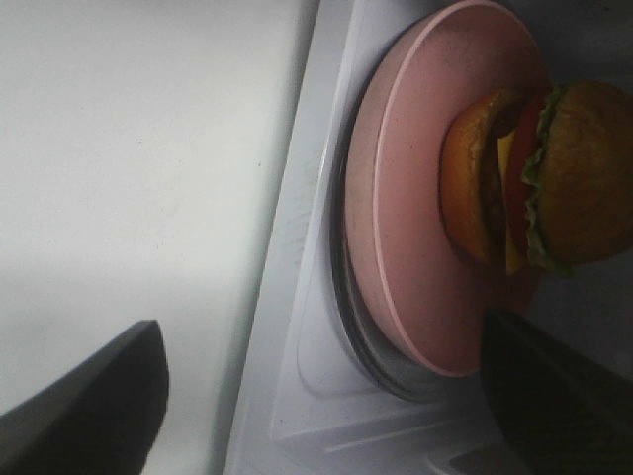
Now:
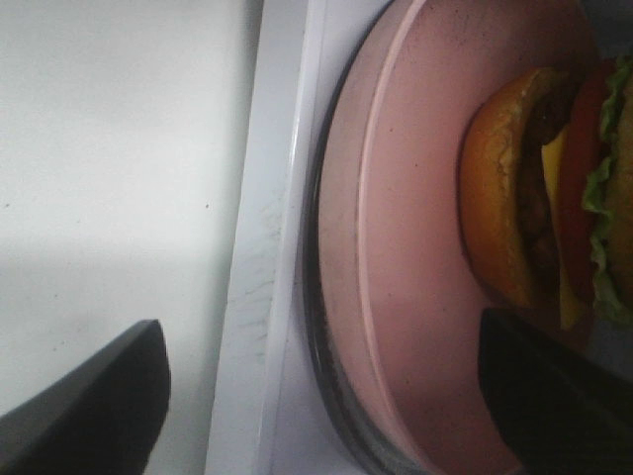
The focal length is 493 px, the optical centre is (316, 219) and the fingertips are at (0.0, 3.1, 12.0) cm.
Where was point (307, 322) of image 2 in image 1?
[331, 241]
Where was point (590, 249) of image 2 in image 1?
[525, 210]
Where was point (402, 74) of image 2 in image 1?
[408, 83]
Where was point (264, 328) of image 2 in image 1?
[301, 244]
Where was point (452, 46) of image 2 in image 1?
[444, 67]
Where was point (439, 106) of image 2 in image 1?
[431, 107]
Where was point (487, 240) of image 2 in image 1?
[457, 205]
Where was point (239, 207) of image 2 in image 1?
[286, 163]
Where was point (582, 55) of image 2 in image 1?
[536, 80]
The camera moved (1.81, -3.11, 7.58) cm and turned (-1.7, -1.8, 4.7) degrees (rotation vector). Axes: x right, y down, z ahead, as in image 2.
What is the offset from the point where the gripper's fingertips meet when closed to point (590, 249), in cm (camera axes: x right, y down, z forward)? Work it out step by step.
Match in image 1: (525, 210)
Lens distortion: small
Corrected for the turn = (525, 210) rotated by (1.7, 1.8, -4.7) degrees = (542, 177)
Disparity in y = 177 - 249 = -72 px
Pixels from centre = 177 - 219 = -42 px
Depth = (focal length × move down - pixels from centre × move ahead) / disparity = (493 × (-3.11) - (-42) × 7.58) / (-72) = (-1533.23 - (-318.36)) / (-72) = -1214.87 / (-72) = 16.9 cm
Right of the camera = (x - centre x) × depth / focal length = (590 - 316) × 16.9 / 493 = 9.4 cm
Down from the camera = (y - centre y) × depth / focal length = (249 - 219) × 16.9 / 493 = 1.0 cm
Offset = (right, down, depth) - fingertips = (9.4, 1.0, 16.9) - (0.0, 3.1, 12.0) = (9.4, -2.1, 4.9) cm
Would the fingertips close on that exact spot? no
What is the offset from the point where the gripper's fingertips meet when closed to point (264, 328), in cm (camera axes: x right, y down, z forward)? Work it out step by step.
Match in image 1: (301, 244)
Lens distortion: small
Corrected for the turn = (301, 244) rotated by (1.7, 1.8, -4.7) degrees = (318, 230)
Disparity in y = 230 - 328 = -98 px
Pixels from centre = 230 - 219 = 11 px
Depth = (focal length × move down - pixels from centre × move ahead) / disparity = (493 × (-3.11) - 11 × 7.58) / (-98) = (-1533.23 - 83.38) / (-98) = -1616.61 / (-98) = 16.5 cm
Right of the camera = (x - centre x) × depth / focal length = (264 - 316) × 16.5 / 493 = -1.7 cm
Down from the camera = (y - centre y) × depth / focal length = (328 - 219) × 16.5 / 493 = 3.6 cm
Offset = (right, down, depth) - fingertips = (-1.7, 3.6, 16.5) - (0.0, 3.1, 12.0) = (-1.7, 0.5, 4.5) cm
Would the fingertips close on that exact spot? no
